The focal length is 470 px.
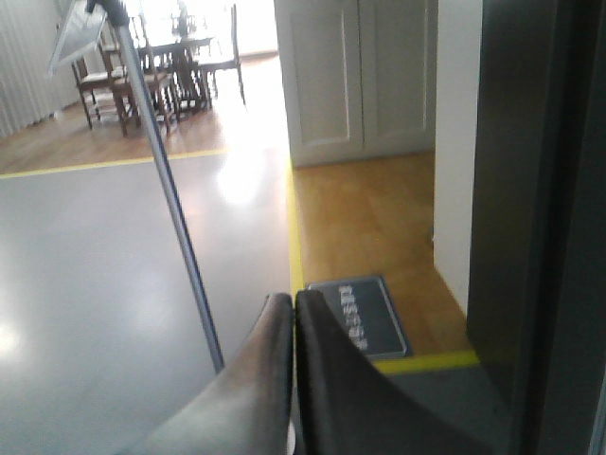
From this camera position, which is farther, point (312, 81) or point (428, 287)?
point (312, 81)

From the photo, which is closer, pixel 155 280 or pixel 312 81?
pixel 155 280

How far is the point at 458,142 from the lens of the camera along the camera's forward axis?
141.0cm

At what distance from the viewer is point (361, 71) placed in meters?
2.717

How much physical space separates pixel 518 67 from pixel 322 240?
127.6 cm

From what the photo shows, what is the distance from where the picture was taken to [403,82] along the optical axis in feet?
9.041

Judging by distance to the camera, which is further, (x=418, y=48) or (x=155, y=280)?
(x=418, y=48)

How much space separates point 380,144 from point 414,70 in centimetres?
47.4

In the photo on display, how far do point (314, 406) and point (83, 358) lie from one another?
5.782ft

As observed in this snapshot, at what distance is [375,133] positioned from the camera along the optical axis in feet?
9.432

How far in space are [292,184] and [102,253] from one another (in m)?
1.095

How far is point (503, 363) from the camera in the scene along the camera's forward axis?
116.9 cm

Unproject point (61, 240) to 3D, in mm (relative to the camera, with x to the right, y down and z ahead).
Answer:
(-1227, 168, 2499)

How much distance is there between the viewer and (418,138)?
2896 mm

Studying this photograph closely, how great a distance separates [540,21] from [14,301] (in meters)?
2.145

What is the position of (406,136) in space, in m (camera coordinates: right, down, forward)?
(0.722, -0.453, 2.884)

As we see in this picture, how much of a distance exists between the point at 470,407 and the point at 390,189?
55.15 inches

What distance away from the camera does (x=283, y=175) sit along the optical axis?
2859 mm

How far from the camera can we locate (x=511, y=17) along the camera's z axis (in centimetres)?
93.3

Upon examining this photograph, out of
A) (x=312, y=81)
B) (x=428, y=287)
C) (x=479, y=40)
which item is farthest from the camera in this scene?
(x=312, y=81)

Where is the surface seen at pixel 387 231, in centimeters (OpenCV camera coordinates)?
(43.6, 10.3, 208.2)

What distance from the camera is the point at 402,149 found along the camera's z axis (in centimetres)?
291.4

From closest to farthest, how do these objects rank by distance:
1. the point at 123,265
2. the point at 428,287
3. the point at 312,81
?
the point at 428,287
the point at 123,265
the point at 312,81
